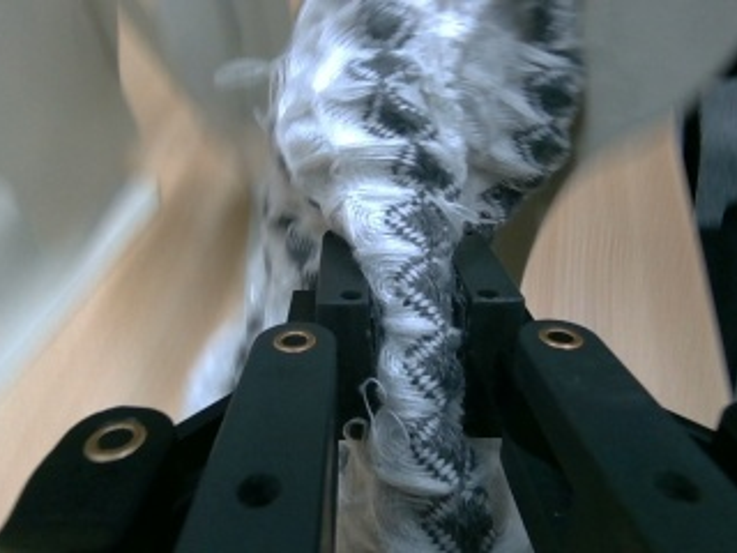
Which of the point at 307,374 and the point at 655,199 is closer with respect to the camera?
the point at 307,374

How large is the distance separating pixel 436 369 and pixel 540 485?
0.024 metres

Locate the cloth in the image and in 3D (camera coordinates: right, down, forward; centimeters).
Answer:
(418, 256), at (0.9, -0.3, 8.8)

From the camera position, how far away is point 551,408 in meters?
0.064

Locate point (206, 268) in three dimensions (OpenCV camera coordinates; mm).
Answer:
(-61, -3, 188)

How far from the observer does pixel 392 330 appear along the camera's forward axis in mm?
85

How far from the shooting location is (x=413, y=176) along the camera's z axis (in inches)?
3.63

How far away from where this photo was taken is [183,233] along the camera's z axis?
198mm

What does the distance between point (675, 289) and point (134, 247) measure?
0.204 meters

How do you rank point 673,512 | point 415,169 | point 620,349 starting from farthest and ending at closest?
point 620,349
point 415,169
point 673,512

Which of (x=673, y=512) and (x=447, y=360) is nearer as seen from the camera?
(x=673, y=512)

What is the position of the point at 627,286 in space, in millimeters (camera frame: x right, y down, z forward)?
(94, 4, 183)

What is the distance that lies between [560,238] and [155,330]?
0.155 m

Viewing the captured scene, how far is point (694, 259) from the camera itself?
190mm

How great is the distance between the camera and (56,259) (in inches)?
7.57

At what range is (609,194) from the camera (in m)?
0.211

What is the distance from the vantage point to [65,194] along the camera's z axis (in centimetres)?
21.2

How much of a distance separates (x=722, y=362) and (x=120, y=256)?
0.217 metres
